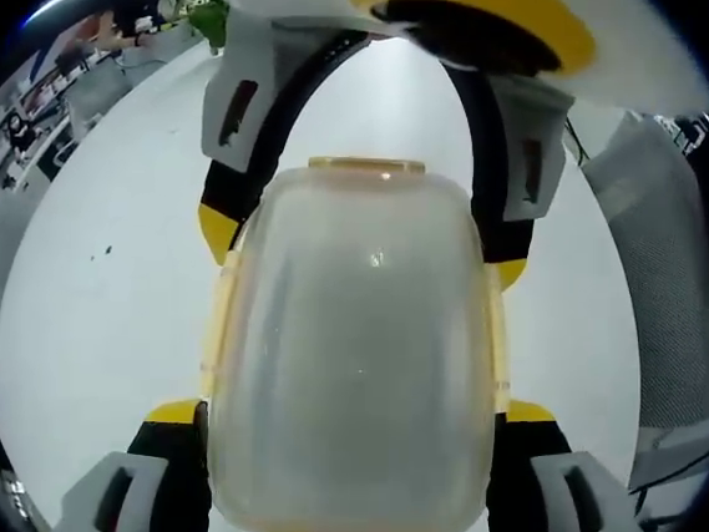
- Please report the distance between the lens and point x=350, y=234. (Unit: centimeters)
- 15.6 centimeters.
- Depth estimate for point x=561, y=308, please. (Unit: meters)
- 0.166 meters.
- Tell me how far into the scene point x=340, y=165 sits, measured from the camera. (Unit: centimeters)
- 16.9 centimeters.
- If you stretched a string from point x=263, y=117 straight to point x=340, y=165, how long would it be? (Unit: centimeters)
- 9.4 centimeters.
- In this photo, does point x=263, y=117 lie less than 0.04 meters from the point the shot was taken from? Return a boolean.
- False
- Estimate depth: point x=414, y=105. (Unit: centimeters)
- 29.7 centimeters.
